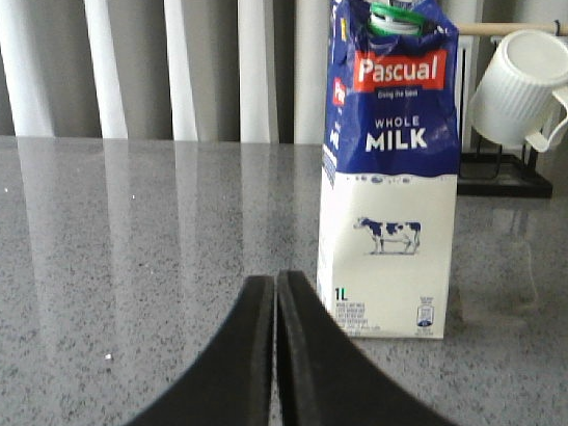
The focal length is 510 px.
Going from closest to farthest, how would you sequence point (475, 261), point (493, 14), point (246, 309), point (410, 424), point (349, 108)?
point (410, 424), point (246, 309), point (349, 108), point (475, 261), point (493, 14)

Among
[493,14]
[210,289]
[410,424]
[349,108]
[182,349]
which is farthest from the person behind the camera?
[493,14]

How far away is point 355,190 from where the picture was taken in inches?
10.96

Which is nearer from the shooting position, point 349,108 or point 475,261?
point 349,108

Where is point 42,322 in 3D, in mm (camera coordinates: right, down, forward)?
(-158, 71, 341)

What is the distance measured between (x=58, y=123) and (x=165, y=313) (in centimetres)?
55.2

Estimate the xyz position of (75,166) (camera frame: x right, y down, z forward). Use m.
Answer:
(-0.267, -0.059, 0.653)

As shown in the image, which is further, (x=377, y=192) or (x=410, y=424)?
(x=377, y=192)

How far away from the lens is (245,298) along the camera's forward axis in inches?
3.98

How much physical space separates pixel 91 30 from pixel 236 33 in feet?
0.68

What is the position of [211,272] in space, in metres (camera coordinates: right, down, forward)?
(-0.057, 0.046, 0.401)

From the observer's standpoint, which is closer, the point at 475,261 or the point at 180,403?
the point at 180,403

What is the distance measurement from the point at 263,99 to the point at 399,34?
0.50 meters

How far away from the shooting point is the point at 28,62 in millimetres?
736

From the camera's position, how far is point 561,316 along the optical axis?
13.70 inches

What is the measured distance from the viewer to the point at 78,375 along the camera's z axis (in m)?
0.29

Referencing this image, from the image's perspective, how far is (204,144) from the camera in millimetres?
753

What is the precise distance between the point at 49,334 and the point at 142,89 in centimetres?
52.6

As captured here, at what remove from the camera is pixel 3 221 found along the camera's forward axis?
19.42 inches

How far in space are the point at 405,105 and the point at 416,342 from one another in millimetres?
146

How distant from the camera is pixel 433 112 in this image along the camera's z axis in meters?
0.27

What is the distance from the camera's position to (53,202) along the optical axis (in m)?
0.54

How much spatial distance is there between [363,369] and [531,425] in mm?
231
